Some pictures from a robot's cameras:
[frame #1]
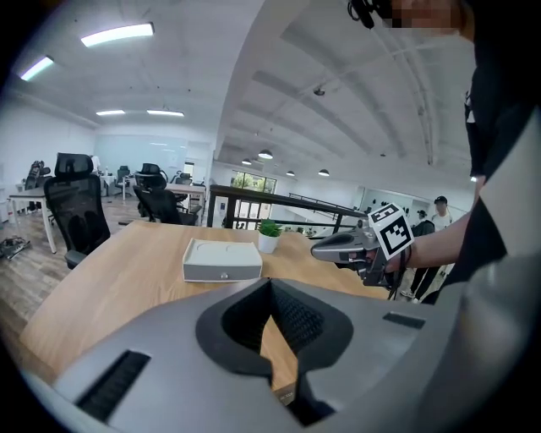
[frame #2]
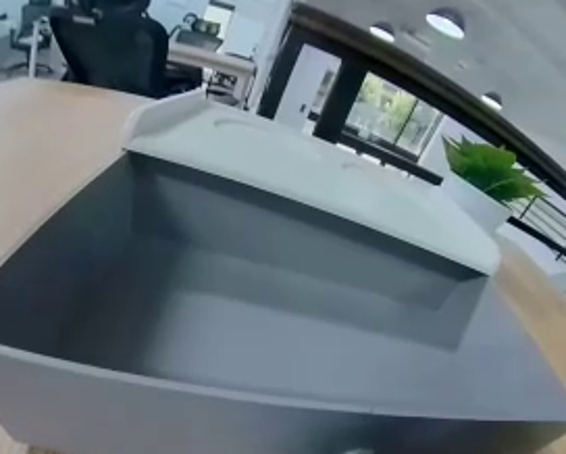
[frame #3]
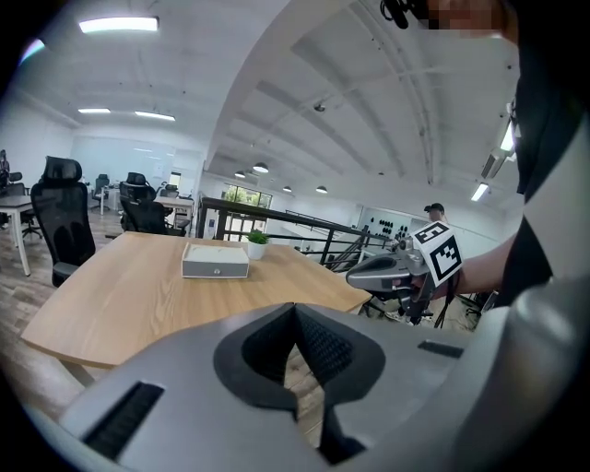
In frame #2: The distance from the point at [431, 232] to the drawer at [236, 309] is 0.14 meters.
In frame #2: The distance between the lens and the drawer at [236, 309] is 0.18 meters.
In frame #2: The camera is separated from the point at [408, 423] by 0.09 meters.
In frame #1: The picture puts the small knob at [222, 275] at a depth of 0.36 meters.
